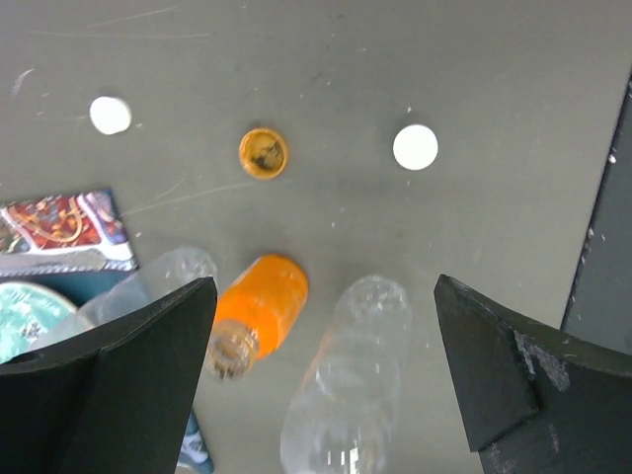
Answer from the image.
Which of the white cap at (416, 145) or the squat orange bottle at (258, 311) would throw a shadow covering less area if both stood equally far from a single light?
A) the squat orange bottle
B) the white cap
Answer: B) the white cap
After img = np.flipud(img), which side of the squat orange bottle at (258, 311) is the white cap at (416, 145) on, right or left?
A) left
B) right
Answer: B) right
Turn the photo upside down with a half-turn. Is the white cap at (416, 145) then to the right or left of the squat orange bottle at (258, 311)?
A) right
B) left
Answer: B) left
When carrying the squat orange bottle at (258, 311) past obstacles, does the arm need less clearance than with the white cap at (416, 145)?
A) yes
B) no
Answer: B) no
